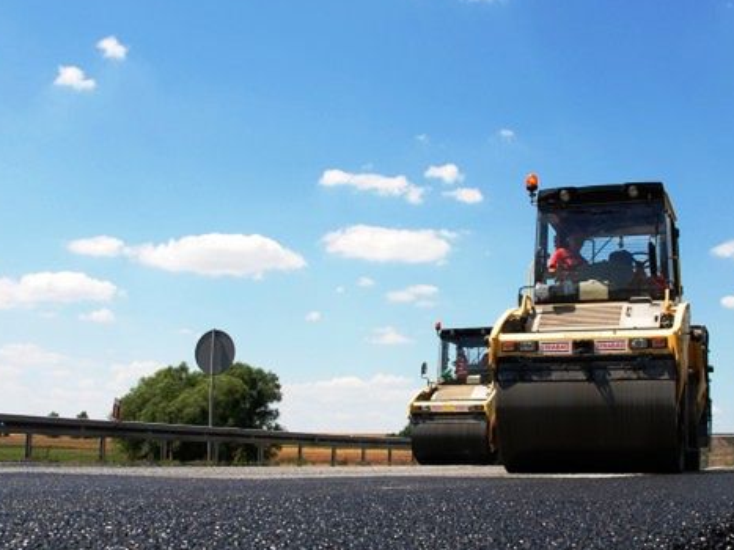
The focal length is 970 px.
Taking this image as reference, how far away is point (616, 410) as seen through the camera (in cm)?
1018

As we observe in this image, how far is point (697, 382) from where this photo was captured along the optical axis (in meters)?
12.5

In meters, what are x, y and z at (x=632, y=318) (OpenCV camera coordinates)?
(3.09, 0.50, 11.14)

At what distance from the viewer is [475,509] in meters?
3.92

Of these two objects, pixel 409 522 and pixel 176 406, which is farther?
pixel 176 406

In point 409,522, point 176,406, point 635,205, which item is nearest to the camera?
point 409,522

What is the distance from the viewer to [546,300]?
40.1ft

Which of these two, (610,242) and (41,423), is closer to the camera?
(610,242)

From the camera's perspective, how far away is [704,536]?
343 cm

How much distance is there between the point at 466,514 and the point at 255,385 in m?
69.9

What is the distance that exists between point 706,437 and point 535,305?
505 cm

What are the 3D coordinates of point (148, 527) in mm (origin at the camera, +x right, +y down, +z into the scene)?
(-656, 759, 2922)

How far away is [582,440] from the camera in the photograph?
412 inches

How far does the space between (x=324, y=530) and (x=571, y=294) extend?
955 centimetres

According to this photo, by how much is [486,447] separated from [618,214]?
780 centimetres

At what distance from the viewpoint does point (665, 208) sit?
1249 centimetres

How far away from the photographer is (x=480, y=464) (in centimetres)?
1946

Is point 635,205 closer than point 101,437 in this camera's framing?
Yes

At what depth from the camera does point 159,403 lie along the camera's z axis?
70767 mm

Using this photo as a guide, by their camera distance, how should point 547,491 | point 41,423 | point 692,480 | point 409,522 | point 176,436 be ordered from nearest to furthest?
1. point 409,522
2. point 547,491
3. point 692,480
4. point 41,423
5. point 176,436

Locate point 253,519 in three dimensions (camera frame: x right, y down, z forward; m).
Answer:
(-0.38, 0.83, 3.27)

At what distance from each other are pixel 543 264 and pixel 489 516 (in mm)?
9291

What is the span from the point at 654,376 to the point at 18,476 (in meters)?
6.38
